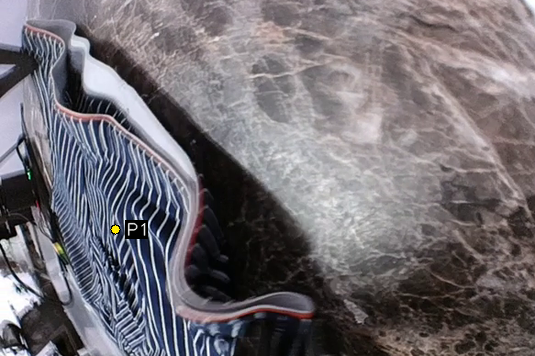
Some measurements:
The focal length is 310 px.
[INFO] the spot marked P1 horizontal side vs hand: Left
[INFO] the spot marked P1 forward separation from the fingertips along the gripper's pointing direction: 8.0 centimeters
